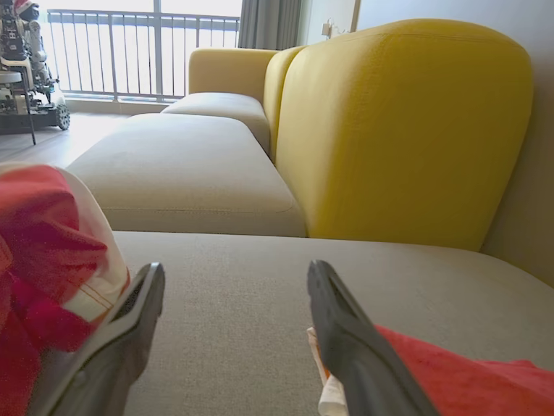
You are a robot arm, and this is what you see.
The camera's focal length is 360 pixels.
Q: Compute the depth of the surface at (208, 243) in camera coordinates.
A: 45.1 centimeters
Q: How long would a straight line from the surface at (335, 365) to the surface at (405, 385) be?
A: 2.0 centimeters
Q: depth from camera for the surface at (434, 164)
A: 61.4 centimeters
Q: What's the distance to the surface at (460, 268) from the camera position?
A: 49.1 centimeters
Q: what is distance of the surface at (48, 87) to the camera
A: 250.1 centimeters
